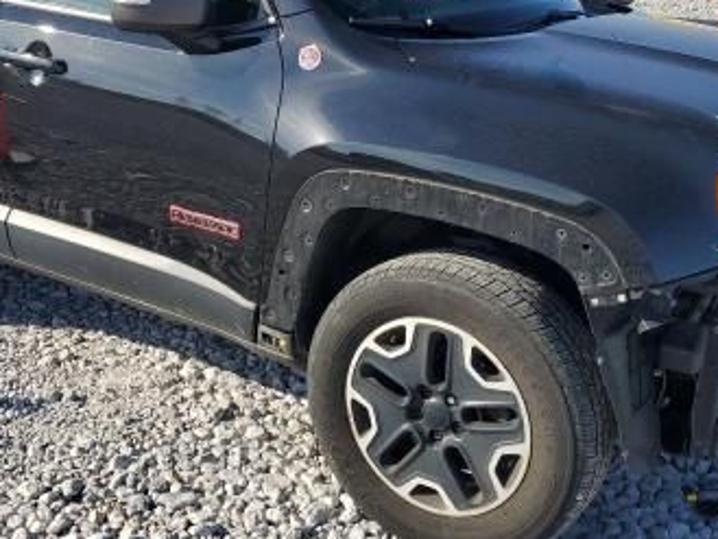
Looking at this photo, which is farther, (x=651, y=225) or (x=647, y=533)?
(x=647, y=533)

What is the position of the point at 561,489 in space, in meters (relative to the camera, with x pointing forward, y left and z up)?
(2.93, -0.51, -0.56)

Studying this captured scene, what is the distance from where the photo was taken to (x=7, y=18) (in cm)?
372

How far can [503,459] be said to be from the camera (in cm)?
304

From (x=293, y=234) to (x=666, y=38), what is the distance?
1.41m

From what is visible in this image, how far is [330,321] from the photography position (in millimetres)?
3158

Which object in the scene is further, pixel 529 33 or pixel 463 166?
pixel 529 33

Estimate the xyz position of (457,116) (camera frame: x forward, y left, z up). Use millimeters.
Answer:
(2936, -256, 399)

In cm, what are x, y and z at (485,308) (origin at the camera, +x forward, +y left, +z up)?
(289, -32, -10)

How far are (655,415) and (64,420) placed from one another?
6.51 ft

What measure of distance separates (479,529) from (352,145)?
1.08 meters

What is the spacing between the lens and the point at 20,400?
3.96 metres

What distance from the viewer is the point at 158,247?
3538mm

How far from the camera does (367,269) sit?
10.9 ft

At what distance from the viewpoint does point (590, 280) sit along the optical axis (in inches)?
108

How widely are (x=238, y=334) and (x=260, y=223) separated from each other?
39 centimetres

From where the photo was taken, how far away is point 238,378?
421cm

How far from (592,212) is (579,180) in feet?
0.29

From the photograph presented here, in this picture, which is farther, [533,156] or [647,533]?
[647,533]

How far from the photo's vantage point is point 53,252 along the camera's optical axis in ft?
12.4

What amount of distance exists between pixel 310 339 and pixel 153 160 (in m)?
0.73
